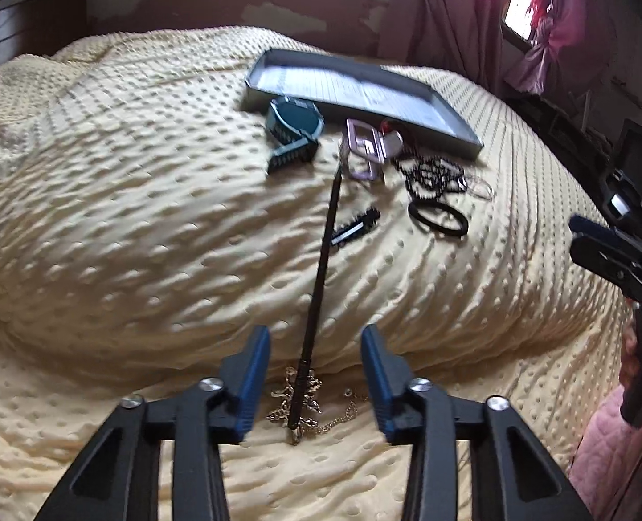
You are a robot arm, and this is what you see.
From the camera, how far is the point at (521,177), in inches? Its depth is about 13.8 inches.
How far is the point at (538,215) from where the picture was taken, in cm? Depth: 29.7 centimeters.
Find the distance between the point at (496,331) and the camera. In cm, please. Maybe 19.9 centimeters.
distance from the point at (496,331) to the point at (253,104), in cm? Just about 34.8 centimeters.
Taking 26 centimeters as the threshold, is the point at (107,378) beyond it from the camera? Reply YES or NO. NO.
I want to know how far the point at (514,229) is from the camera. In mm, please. I'd say 252 millimeters.
